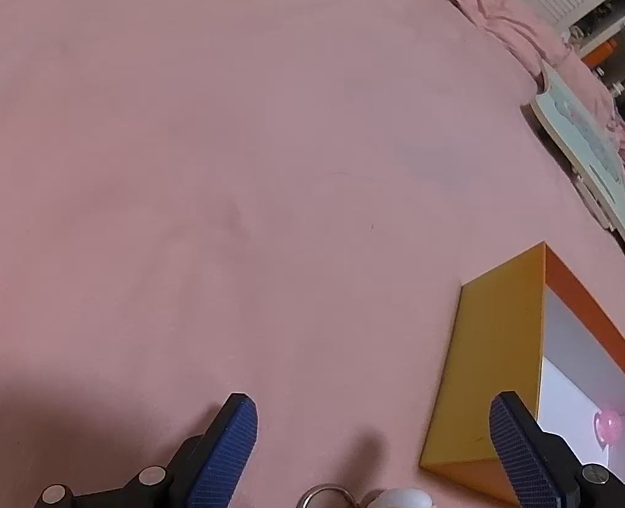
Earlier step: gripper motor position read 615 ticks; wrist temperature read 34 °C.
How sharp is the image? The image is a little soft, with fine detail smoothed away.
Which has the larger distance to the camera, point (355, 385) or point (353, 98)? Point (353, 98).
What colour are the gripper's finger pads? The finger pads are dark blue with black edges.
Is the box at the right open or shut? It's open.
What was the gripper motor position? 615 ticks
Please identify which of point (360, 248) and the spot at (487, 365) is nearest the camera. The spot at (487, 365).
